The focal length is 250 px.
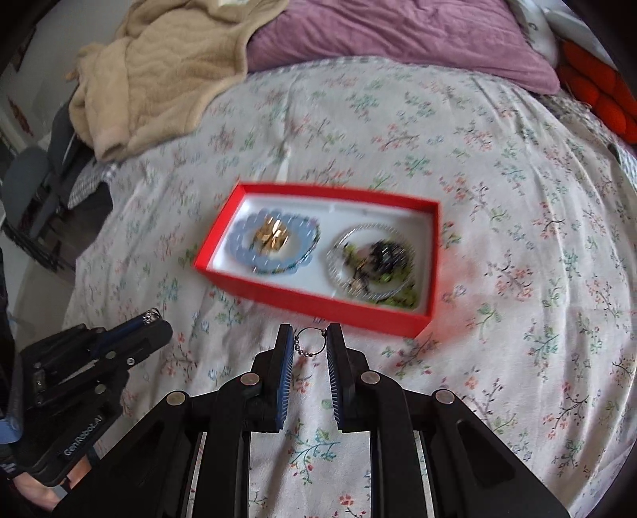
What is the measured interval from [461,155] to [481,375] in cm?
24.3

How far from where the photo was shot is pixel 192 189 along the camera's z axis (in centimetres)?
31.1

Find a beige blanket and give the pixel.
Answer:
(159, 67)

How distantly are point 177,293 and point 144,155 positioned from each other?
41.9 cm

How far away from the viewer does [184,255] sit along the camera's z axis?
256 mm

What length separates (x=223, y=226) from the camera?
208mm

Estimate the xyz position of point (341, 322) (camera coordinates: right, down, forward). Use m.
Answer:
(0.023, 0.041, 0.185)

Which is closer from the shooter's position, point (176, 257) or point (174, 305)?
point (174, 305)

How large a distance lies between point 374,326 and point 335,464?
0.114 meters

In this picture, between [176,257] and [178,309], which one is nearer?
[178,309]

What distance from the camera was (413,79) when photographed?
0.278 m

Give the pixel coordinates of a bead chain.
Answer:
(311,342)

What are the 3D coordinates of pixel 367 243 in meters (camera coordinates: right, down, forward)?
(0.042, -0.020, 0.182)

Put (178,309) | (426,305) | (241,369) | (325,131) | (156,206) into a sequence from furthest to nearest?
(156,206) → (325,131) → (178,309) → (241,369) → (426,305)

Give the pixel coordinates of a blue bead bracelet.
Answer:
[275,247]

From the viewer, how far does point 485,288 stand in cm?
17.2

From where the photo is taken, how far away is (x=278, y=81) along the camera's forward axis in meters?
0.346

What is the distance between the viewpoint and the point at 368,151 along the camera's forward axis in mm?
269

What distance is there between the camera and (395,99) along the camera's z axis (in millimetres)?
271

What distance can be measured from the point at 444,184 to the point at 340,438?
26.1 centimetres

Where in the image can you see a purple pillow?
(398, 31)
